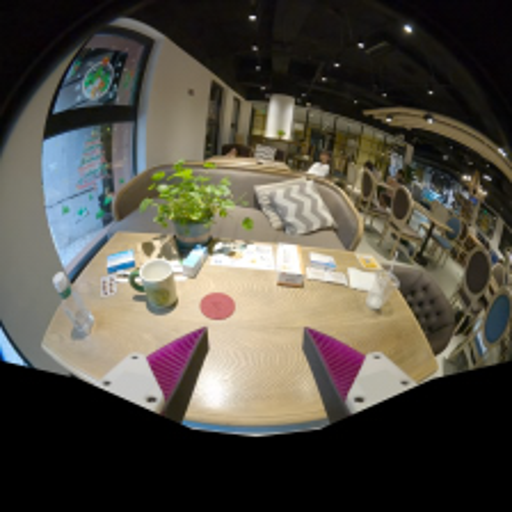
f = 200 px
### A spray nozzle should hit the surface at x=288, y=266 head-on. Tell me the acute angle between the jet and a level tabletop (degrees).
86°.

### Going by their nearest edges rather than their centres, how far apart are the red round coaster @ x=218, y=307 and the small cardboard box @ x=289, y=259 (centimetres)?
14.4 cm.

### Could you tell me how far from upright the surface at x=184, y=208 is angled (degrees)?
25°.

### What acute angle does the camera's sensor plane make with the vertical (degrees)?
34°.

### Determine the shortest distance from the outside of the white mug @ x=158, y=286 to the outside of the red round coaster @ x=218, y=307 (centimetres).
6.4 cm.

